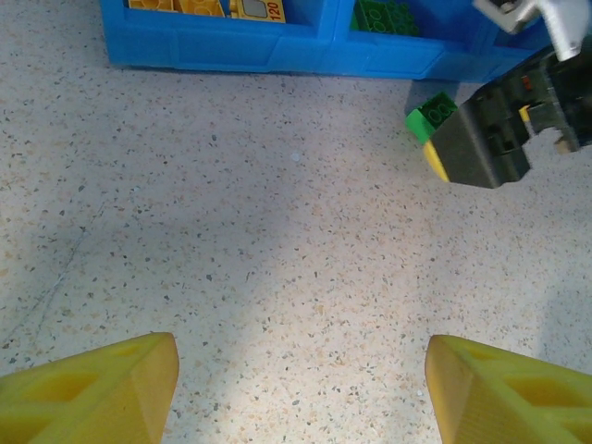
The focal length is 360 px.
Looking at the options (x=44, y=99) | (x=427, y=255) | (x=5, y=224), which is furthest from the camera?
(x=427, y=255)

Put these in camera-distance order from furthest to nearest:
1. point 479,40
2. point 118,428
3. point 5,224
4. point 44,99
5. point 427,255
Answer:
1. point 479,40
2. point 427,255
3. point 44,99
4. point 5,224
5. point 118,428

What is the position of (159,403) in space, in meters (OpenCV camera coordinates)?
(-0.032, 0.043, 0.084)

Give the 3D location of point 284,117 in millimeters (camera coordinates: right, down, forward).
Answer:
(-9, -86, 296)

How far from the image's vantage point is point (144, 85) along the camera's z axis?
10.42 inches

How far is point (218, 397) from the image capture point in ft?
0.670

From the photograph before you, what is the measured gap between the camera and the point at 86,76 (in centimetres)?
25.2

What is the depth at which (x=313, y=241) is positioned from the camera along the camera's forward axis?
26.1 cm

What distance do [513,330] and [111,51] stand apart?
14.26 inches

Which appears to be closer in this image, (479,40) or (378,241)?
(378,241)

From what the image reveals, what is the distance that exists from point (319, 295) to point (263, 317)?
4.3cm

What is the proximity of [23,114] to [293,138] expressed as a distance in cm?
18.4

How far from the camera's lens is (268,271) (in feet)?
0.795

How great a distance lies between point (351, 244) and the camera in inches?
10.69

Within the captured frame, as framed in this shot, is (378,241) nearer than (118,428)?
No

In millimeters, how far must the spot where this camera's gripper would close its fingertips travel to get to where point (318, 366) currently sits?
149

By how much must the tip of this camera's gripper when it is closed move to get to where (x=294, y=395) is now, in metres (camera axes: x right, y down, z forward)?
(-0.002, 0.071, 0.125)

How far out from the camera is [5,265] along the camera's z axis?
7.64 inches

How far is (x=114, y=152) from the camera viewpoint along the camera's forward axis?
238 mm

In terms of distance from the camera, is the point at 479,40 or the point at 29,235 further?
the point at 479,40

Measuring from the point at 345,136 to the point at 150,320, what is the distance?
0.686ft

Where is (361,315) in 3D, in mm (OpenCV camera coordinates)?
(46, 66, 252)

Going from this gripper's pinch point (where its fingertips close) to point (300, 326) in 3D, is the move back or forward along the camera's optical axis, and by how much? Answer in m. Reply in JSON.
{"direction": "forward", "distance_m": 0.142}

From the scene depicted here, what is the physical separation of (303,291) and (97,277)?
5.00 inches

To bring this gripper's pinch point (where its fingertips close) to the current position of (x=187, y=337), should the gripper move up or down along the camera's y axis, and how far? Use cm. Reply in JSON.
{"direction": "down", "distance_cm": 3.4}

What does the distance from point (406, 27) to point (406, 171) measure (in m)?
0.160

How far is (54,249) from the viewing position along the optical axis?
20.5cm
